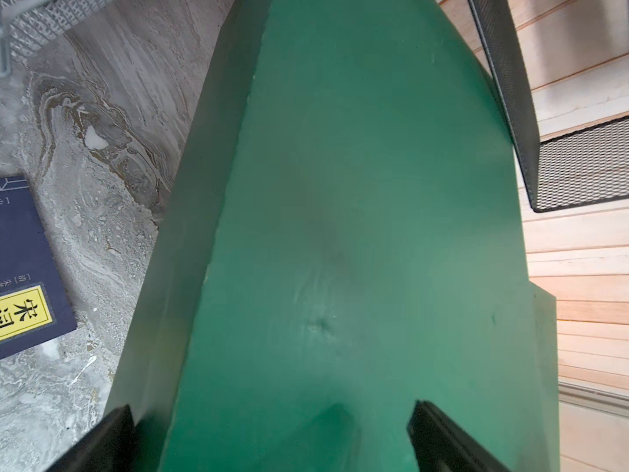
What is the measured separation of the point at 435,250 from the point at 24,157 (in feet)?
1.067

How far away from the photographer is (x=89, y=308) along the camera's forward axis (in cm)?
24.5

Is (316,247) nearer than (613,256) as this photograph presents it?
Yes

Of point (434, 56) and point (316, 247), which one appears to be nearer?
point (316, 247)

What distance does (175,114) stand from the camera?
32.5 cm

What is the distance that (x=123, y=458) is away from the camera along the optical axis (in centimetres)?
7.3

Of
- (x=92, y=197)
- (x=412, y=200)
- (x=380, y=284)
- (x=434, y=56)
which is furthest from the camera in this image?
(x=92, y=197)

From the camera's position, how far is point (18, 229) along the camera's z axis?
209 millimetres

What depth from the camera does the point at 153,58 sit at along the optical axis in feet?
1.032

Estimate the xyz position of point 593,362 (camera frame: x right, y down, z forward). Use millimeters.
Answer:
(604, 263, 724)

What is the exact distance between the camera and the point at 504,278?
20.6cm

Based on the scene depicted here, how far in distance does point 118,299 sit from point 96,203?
0.090 metres

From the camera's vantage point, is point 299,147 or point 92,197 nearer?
point 299,147

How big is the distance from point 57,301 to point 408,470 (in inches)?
10.82

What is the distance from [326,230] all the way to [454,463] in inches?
2.72

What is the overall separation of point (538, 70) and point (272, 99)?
1.340 feet

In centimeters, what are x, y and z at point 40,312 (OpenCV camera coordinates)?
(-22.5, 5.9, 20.8)

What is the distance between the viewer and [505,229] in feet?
0.735

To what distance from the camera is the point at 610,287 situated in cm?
56.8

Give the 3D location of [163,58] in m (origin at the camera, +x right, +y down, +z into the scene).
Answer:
(-0.174, -0.190, 0.322)

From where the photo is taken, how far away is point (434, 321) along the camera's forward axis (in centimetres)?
14.0

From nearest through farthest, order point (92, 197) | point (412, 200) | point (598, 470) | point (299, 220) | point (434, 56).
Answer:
point (299, 220) < point (412, 200) < point (434, 56) < point (92, 197) < point (598, 470)

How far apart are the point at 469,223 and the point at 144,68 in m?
0.343
